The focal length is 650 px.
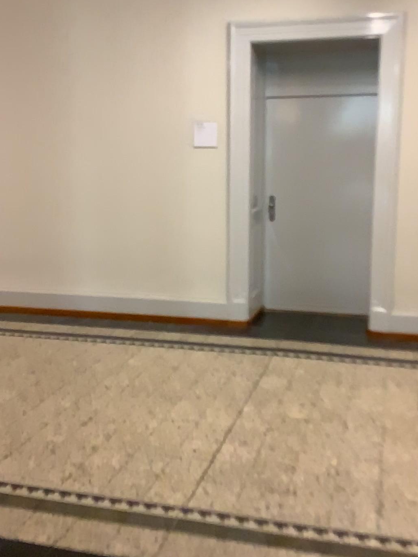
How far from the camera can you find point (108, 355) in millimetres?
4875

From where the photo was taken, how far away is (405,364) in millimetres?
4618

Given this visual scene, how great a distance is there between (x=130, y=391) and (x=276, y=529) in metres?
1.68

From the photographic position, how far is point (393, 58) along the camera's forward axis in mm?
4756

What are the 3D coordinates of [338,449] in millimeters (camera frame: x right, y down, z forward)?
(661, 874, 3346)

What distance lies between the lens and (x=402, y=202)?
4.91 m

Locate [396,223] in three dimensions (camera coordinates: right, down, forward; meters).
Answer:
(1.44, -0.42, 4.93)

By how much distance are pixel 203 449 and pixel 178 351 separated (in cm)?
166

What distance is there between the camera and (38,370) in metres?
4.53

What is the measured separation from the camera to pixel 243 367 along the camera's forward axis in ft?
15.1

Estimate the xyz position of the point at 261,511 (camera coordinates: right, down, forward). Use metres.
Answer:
(0.22, 0.99, 2.81)

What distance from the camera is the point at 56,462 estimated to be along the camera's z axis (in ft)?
10.6

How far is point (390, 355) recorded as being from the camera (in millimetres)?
4821

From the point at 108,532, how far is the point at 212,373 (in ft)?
6.20

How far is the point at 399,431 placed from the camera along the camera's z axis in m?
3.54
